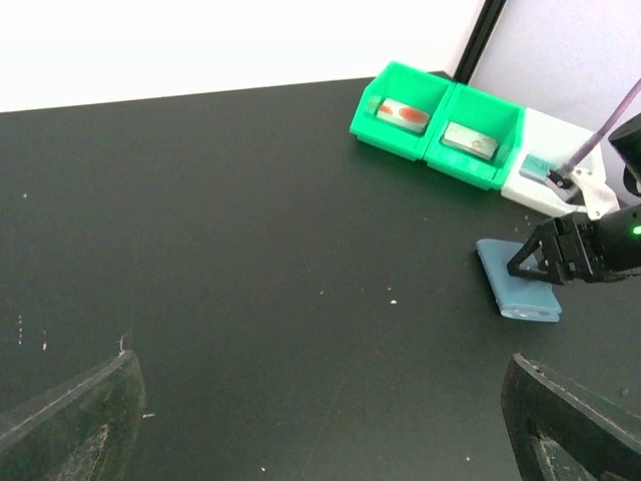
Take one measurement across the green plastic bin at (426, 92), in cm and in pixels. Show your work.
Real span ≈ 12.3 cm
Opposite edges: (363, 94), (440, 124)
Span in the image = √((440 − 363)² + (124 − 94)²) = 83 px
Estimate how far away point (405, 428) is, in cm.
33.9
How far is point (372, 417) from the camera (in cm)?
34.1
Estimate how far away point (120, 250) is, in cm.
41.3
